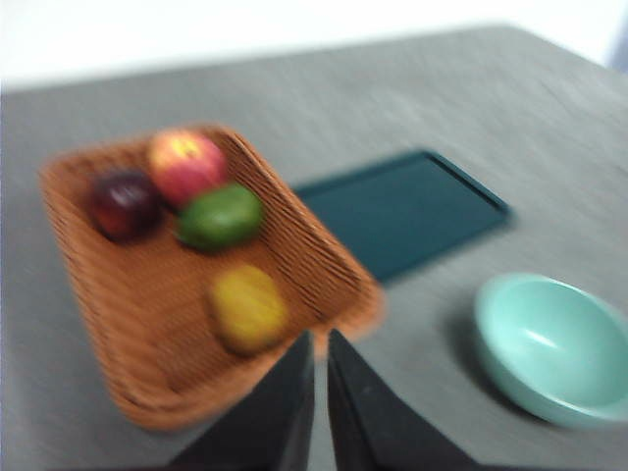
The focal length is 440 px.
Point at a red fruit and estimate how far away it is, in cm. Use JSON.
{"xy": [184, 163], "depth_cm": 41.4}
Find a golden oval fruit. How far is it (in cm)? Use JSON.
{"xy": [247, 307], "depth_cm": 32.8}
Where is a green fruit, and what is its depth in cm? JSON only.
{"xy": [220, 218], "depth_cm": 39.5}
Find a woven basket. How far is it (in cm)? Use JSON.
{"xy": [324, 257], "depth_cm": 37.4}
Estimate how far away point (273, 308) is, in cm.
33.1
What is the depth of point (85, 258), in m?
0.341
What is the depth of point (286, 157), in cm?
57.6
